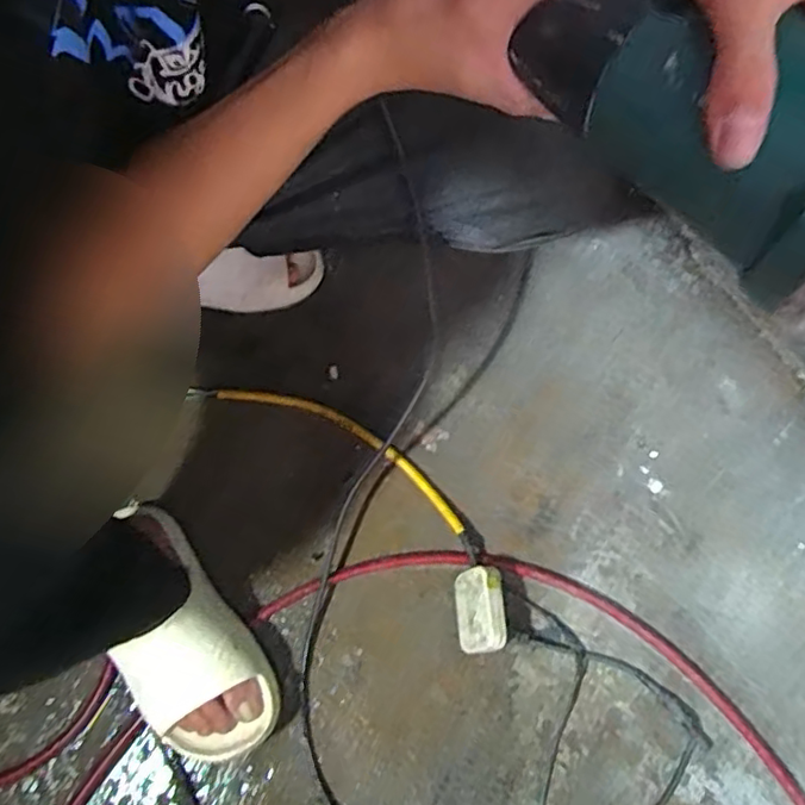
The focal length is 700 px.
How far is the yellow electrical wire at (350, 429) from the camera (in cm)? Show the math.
Endpoints: (218, 390), (464, 531)
Physical size ≈ 31.6 cm
Apparent size = √((464 − 218)² + (531 − 390)²) = 284 px
Distance from the camera = focal length × physical size / apparent size = 700 × 31.6 / 284 = 77.9 cm
